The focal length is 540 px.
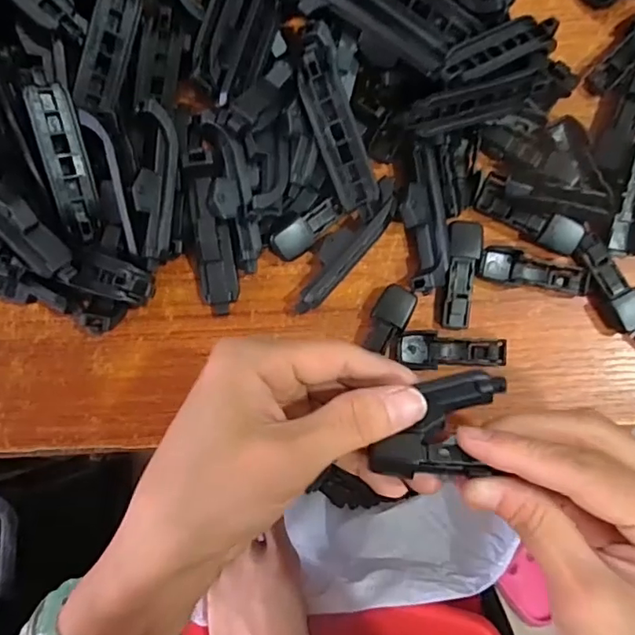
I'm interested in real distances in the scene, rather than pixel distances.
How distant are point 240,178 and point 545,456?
0.584 feet

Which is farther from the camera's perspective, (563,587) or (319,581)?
(319,581)

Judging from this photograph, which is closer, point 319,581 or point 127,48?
point 127,48

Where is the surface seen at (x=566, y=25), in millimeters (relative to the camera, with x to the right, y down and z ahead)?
(126, -147, 277)

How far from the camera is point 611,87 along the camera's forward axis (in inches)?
10.55

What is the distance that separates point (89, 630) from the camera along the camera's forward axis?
19.4cm

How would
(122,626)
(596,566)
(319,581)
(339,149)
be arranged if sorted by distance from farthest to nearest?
1. (319,581)
2. (339,149)
3. (122,626)
4. (596,566)

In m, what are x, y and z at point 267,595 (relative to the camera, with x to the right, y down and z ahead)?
(-0.039, 0.223, 0.427)

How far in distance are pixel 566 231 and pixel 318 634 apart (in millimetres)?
376

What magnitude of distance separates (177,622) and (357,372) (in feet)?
0.401

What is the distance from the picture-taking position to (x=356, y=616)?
44.8 centimetres

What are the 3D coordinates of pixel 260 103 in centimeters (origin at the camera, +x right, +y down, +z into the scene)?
(-2.5, -9.6, 25.2)

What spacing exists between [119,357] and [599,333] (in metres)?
0.236

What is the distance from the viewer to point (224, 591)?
435 mm

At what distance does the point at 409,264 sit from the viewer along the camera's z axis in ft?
0.883

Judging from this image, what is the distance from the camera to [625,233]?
0.261 m

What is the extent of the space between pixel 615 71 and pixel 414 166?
0.114 m

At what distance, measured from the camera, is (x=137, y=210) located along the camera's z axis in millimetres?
253

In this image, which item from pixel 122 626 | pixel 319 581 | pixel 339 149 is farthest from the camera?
pixel 319 581

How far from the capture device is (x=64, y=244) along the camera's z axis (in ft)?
0.844

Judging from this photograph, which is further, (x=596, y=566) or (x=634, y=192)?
(x=634, y=192)

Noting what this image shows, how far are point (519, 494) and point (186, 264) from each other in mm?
185

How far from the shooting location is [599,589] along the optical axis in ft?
0.551
